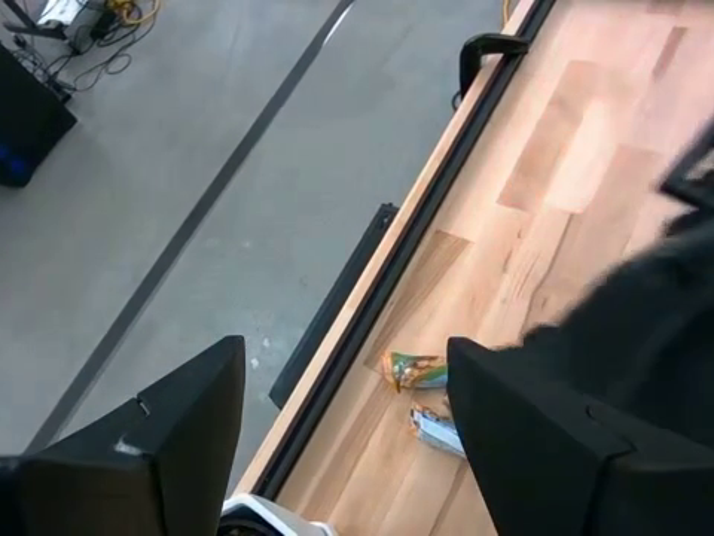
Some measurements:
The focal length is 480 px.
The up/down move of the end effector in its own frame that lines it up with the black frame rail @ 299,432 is 25.3 centimetres down.
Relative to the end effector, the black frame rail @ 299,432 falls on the left.
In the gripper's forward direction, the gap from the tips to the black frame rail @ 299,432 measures 29.4 centimetres.
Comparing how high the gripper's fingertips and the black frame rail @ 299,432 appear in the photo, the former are higher.
